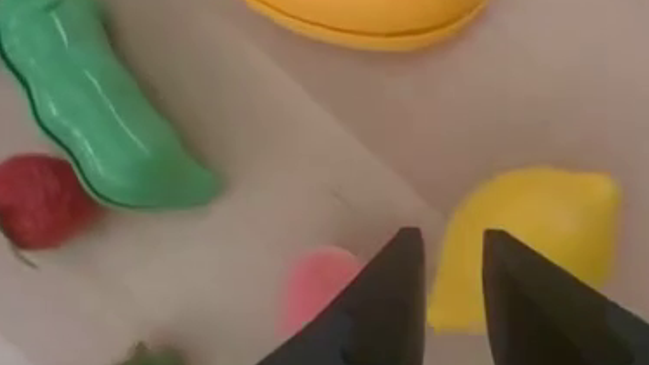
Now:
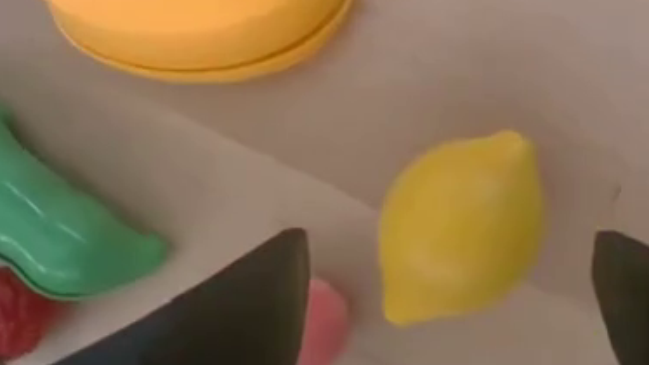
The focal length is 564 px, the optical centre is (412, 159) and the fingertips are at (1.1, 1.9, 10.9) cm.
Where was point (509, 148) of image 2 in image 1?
[596, 191]
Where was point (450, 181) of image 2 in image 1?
[534, 204]
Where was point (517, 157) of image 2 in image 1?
[603, 202]
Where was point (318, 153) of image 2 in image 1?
[392, 139]
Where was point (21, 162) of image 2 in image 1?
[109, 61]
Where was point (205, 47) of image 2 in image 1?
[337, 7]
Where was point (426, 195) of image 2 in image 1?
[506, 211]
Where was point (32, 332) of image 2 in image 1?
[64, 228]
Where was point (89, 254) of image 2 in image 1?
[149, 169]
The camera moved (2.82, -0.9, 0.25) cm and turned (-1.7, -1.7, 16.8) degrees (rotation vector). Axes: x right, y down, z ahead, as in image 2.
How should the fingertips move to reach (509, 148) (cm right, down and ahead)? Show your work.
In image 1: (596, 191)
Lens distortion: small
Without the rotation = (596, 191) rotated by (1.7, 1.7, -16.8) degrees = (613, 117)
Disparity in x = 613 - 509 = 104 px
Pixels from centre = 613 - 412 = 201 px
Depth = (focal length · move right - pixels from centre · move ahead) / disparity = (564 · 2.82 - 201 · 0.25) / 104 = (1590.48 - 50.25) / 104 = 1540.23 / 104 = 14.8 cm
Right of the camera = (x - centre x) · depth / focal length = (509 - 412) · 14.8 / 564 = 2.5 cm
Down from the camera = (y - centre y) · depth / focal length = (148 - 159) · 14.8 / 564 = -0.3 cm
Offset = (right, down, depth) - fingertips = (2.5, -0.3, 14.8) - (1.1, 1.9, 10.9) = (1.4, -2.2, 3.9) cm
Is that point where the fingertips would close? no
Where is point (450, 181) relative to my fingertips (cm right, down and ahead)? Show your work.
In image 1: (534, 204)
Lens distortion: small
Without the rotation = (534, 204) rotated by (1.7, 1.7, -16.8) degrees = (557, 148)
Disparity in x = 557 - 450 = 107 px
Pixels from centre = 557 - 412 = 145 px
Depth = (focal length · move right - pixels from centre · move ahead) / disparity = (564 · 2.82 - 145 · 0.25) / 107 = (1590.48 - 36.25) / 107 = 1554.23 / 107 = 14.5 cm
Right of the camera = (x - centre x) · depth / focal length = (450 - 412) · 14.5 / 564 = 1.0 cm
Down from the camera = (y - centre y) · depth / focal length = (181 - 159) · 14.5 / 564 = 0.6 cm
Offset = (right, down, depth) - fingertips = (1.0, 0.6, 14.5) - (1.1, 1.9, 10.9) = (-0.1, -1.3, 3.6) cm
Is that point where the fingertips would close? no
